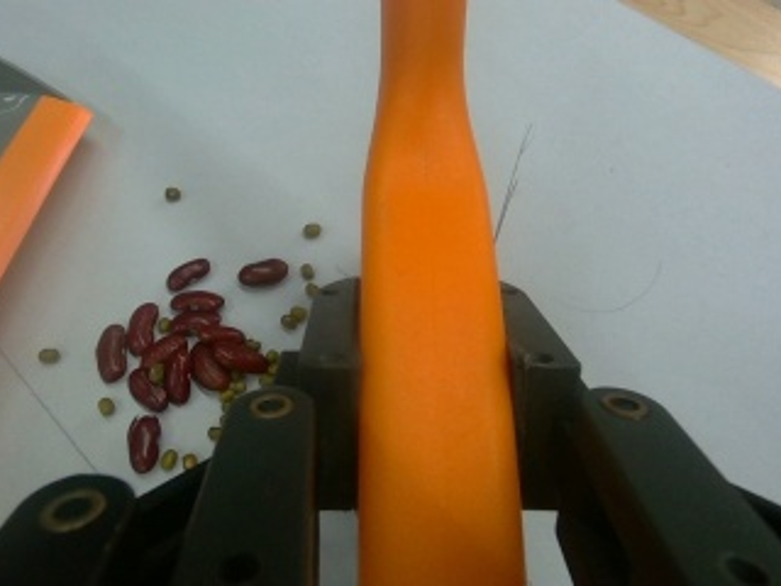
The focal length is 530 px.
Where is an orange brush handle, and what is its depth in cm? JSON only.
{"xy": [438, 477], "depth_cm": 7.2}
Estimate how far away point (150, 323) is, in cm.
16.3
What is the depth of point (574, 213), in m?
0.197
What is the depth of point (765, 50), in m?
0.285
